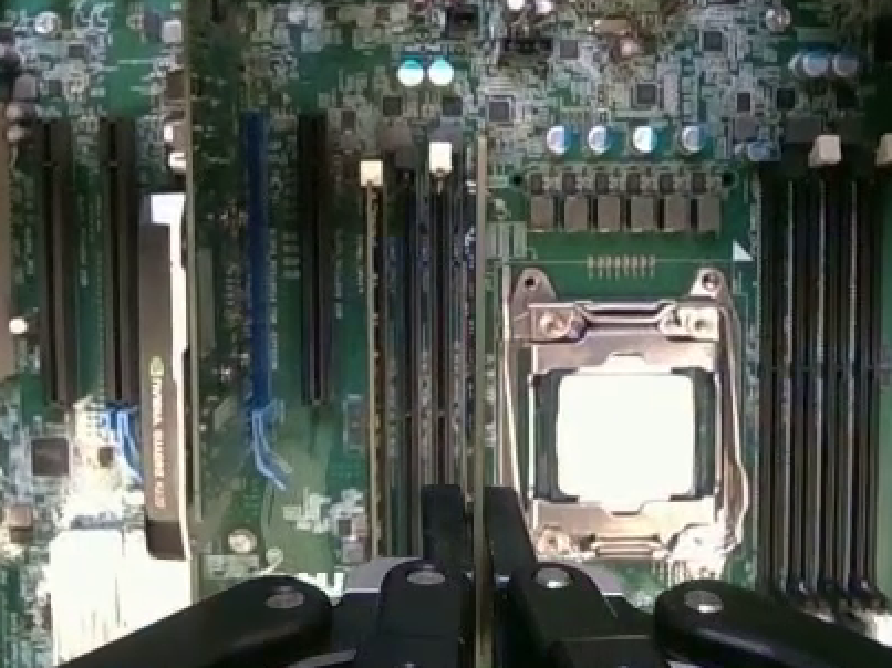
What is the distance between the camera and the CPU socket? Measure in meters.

0.270 metres

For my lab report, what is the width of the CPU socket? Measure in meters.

0.075 metres

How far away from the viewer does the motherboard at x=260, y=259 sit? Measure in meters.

0.273 metres

